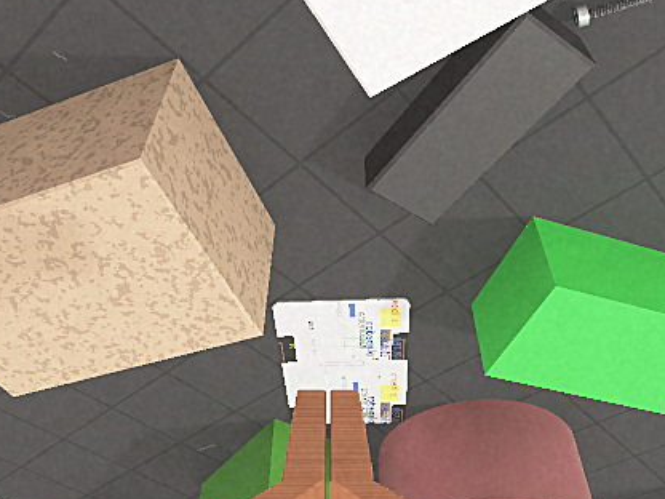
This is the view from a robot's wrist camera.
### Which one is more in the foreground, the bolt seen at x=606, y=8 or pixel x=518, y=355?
Closer: the bolt seen at x=606, y=8

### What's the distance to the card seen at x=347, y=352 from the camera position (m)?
The depth is 0.281 meters.

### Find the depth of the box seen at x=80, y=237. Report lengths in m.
It's 0.170 meters away.

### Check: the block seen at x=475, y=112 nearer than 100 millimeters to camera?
No.

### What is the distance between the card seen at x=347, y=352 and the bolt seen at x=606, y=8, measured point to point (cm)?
Straight line: 16.5 centimeters.

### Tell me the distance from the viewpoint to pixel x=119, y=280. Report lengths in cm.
18.1 centimeters from the camera.

